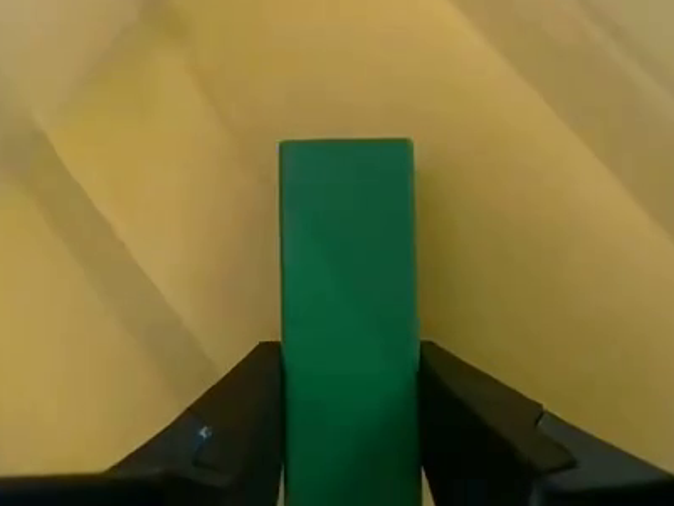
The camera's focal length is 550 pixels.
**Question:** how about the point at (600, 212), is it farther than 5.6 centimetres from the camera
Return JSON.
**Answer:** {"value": true}

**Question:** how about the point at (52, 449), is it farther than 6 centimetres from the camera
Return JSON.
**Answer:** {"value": true}

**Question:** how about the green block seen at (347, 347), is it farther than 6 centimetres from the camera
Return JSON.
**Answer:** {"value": true}

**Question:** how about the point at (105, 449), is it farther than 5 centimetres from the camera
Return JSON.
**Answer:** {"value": true}

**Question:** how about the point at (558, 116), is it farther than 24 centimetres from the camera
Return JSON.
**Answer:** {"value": false}

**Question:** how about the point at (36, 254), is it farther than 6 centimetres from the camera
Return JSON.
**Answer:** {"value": true}

